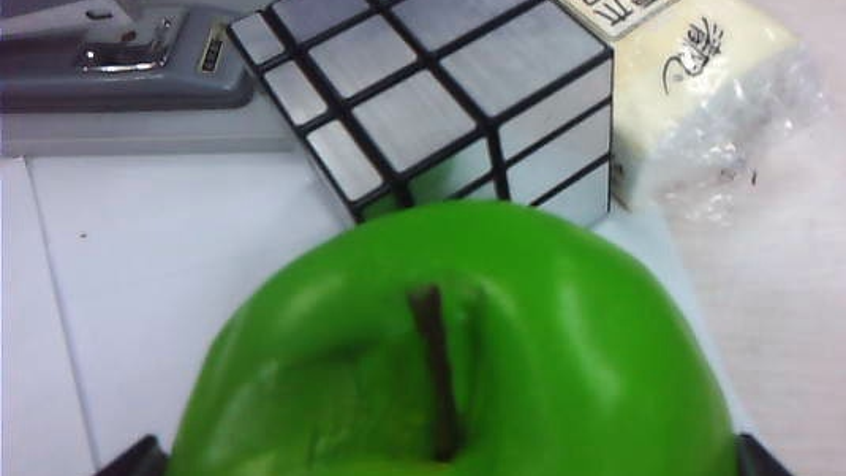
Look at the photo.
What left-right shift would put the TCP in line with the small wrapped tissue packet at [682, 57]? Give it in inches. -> Right by 1.8 in.
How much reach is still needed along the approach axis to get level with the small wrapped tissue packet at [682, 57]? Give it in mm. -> About 96 mm.
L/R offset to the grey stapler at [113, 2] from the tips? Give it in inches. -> Left by 3.8 in.
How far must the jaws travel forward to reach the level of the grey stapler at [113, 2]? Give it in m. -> About 0.116 m.
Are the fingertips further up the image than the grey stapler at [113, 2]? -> No.
